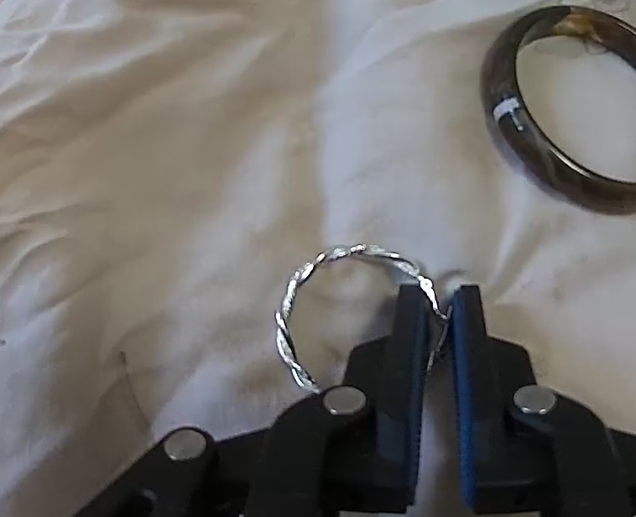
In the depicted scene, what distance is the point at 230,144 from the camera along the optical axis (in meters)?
0.127

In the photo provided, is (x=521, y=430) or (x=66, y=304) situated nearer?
(x=521, y=430)

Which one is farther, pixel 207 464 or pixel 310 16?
pixel 310 16

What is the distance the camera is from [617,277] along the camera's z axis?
0.121 meters

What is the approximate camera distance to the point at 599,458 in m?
0.064

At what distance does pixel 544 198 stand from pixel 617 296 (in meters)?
0.034

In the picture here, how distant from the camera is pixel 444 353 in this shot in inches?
4.49

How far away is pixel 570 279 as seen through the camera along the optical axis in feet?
0.397

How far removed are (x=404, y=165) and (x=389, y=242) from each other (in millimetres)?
21

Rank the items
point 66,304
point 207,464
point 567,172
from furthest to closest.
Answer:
point 567,172 > point 66,304 > point 207,464

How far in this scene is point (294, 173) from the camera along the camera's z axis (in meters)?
0.127

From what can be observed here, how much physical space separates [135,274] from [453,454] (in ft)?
0.265

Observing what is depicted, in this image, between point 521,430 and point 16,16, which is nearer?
point 521,430

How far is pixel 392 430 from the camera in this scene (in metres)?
0.082

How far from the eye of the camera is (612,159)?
132 mm

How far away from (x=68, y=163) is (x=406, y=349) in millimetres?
85

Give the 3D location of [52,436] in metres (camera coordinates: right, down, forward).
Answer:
(-0.059, 0.040, 0.096)

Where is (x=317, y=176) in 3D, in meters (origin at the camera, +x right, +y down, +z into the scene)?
(0.000, -0.020, 0.127)

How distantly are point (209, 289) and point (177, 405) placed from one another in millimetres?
28

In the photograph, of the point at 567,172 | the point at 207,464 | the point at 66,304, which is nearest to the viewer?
the point at 207,464

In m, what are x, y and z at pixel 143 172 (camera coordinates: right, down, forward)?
(-0.042, -0.019, 0.117)

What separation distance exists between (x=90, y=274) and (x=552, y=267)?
0.365 ft

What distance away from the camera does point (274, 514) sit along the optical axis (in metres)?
0.065
